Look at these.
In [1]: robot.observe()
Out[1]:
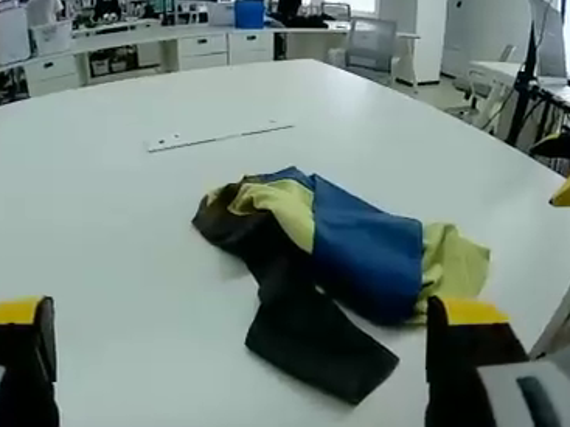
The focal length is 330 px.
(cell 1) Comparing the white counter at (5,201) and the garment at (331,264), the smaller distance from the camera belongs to the garment.
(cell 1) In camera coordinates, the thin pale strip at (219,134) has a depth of 0.60 m.
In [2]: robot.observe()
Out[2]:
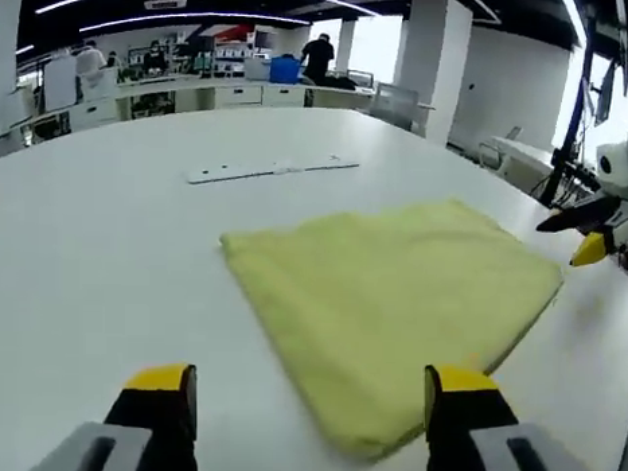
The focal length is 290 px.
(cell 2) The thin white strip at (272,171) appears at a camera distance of 0.41 m.
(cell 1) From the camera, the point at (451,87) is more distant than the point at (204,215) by 3.76 m.
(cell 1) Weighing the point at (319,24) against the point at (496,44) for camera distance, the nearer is the point at (319,24).
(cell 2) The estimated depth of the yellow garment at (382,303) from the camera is 0.21 m.
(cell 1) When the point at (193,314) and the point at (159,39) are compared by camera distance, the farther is the point at (159,39).
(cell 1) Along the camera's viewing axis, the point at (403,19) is 3.68 m out.
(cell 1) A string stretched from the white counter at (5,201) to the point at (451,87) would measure 5.09 m.
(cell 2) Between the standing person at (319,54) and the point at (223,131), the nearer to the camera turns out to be the point at (223,131).
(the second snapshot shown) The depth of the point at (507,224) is 0.40 m.
